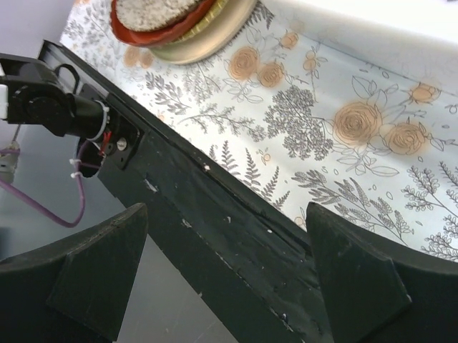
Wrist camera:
- Sideways move to line up with the red-rimmed plate near <159, 37>, please. Roughly is fine. Say it as you would aloud.
- eight centimetres to the left
- Figure out whether the yellow plate near <191, 50> lies left or right of the hand.
- left
- How far forward along the gripper's axis does the yellow plate near <191, 50> sit relative to the gripper's fingertips? Roughly is fine. Say it as you would aloud.
- twenty-seven centimetres
- From where this photo was taken, how far away is the red-rimmed plate near <159, 37>? Roughly is fine. Say it as you would aloud.
- thirty-two centimetres
